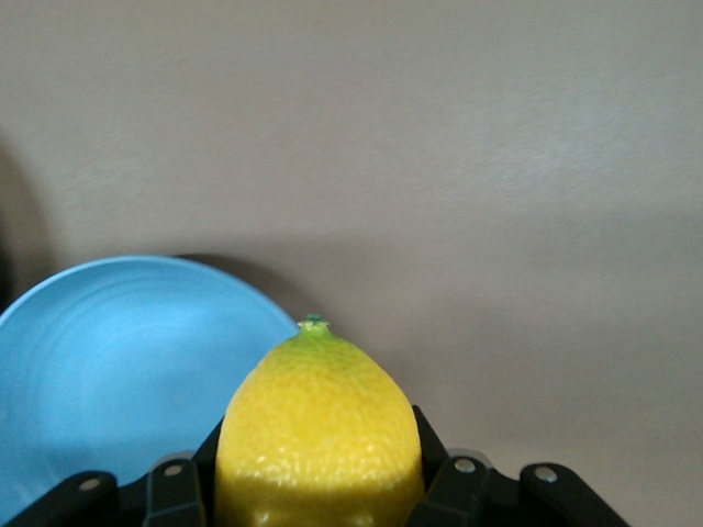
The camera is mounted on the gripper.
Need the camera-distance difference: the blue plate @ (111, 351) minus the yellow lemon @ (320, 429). ~12.3cm.
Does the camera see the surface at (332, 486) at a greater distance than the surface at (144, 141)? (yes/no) No.
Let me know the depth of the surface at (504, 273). ~23.3cm.
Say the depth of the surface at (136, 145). ~22.6cm.
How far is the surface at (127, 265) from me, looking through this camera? ~21.2cm.
